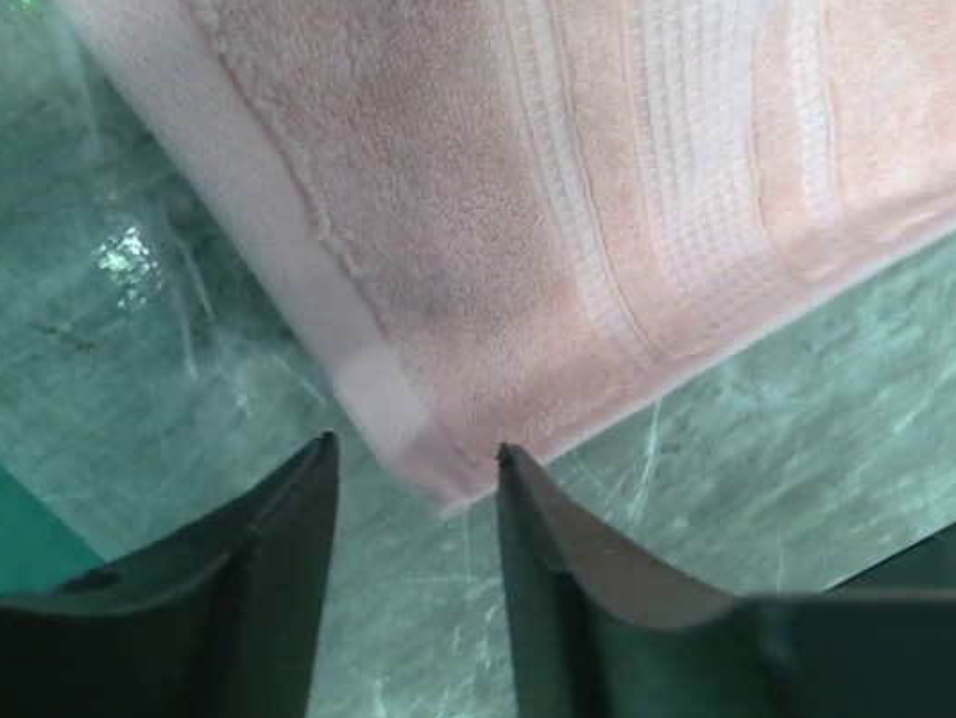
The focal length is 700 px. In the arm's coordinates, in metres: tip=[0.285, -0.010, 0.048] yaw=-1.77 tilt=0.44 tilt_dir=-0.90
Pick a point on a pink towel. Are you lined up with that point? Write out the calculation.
Pink towel: pixel (525, 176)
Spot straight below the gripper: (382, 374)
Gap right in the image ≈ 0.033 m
Gap up in the image ≈ 0.049 m
Image right, in the arm's axes = (cos(yaw), sin(yaw)) = (cos(-1.77), sin(-1.77)) = (-0.198, -0.980)
Image up, in the arm's axes = (-sin(yaw), cos(yaw)) = (0.980, -0.198)
Move = gap right × image right + gap up × image up = 0.033 × (-0.198, -0.980) + 0.049 × (0.980, -0.198) = (0.041, -0.042) m
Goal = tip + move = (0.285, -0.010) + (0.041, -0.042) = (0.326, -0.052) m
Distance to move = √(0.041² + (-0.042)²) = 0.059 m
Lined up (within 0.02 m)? 0.059 ≥ 0.02, so no
